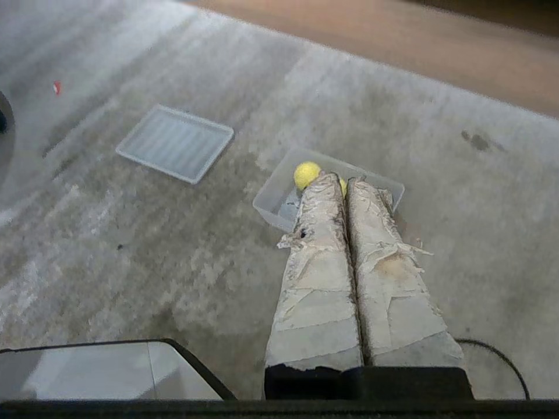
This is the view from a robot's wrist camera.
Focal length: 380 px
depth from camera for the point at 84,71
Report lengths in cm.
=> 125.7 cm
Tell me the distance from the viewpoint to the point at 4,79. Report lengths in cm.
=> 129.9 cm
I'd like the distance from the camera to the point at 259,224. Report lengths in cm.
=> 84.1 cm
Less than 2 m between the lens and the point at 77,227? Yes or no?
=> yes
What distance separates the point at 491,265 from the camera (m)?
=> 0.704 m
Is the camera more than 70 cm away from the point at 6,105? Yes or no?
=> yes
